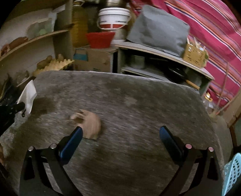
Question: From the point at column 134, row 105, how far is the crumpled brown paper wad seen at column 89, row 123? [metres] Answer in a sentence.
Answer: Going straight from the point at column 134, row 105 to the crumpled brown paper wad seen at column 89, row 123 covers 0.119 metres.

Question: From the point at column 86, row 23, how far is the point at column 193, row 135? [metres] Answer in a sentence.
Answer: Going straight from the point at column 86, row 23 to the point at column 193, row 135 covers 1.018 metres.

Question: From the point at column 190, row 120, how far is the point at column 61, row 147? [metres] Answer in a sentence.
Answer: Going straight from the point at column 190, row 120 to the point at column 61, row 147 covers 0.272 metres.

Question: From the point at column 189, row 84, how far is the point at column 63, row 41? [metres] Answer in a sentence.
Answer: Going straight from the point at column 189, row 84 to the point at column 63, row 41 covers 0.995 metres.

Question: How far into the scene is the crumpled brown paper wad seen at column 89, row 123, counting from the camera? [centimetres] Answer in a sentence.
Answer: The crumpled brown paper wad seen at column 89, row 123 has a depth from the camera of 15.1 centimetres.

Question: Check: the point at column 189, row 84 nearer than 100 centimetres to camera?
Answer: yep

